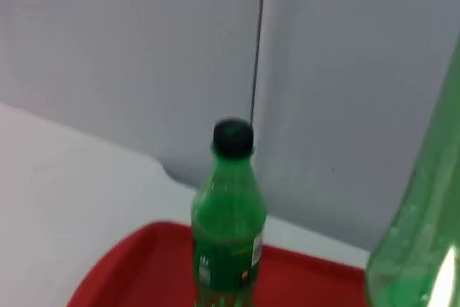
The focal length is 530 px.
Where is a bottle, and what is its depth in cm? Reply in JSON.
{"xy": [228, 207], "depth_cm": 41.8}
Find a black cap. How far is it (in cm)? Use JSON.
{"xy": [233, 135], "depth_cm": 39.0}
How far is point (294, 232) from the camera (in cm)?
68.7
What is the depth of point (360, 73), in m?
0.543
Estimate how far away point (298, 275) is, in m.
0.625
